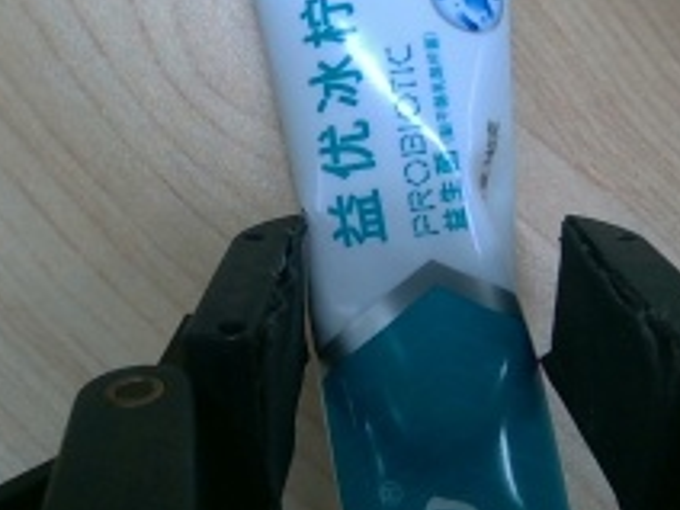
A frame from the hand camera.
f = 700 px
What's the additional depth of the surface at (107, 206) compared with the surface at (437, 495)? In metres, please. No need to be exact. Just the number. 0.03
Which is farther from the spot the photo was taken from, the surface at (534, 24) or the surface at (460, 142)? surface at (534, 24)
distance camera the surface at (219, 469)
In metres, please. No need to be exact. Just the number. 0.07
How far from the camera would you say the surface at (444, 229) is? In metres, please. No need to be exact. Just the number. 0.09
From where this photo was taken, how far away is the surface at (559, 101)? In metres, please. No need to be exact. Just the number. 0.12
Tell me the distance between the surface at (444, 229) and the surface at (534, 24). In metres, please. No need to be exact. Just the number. 0.06
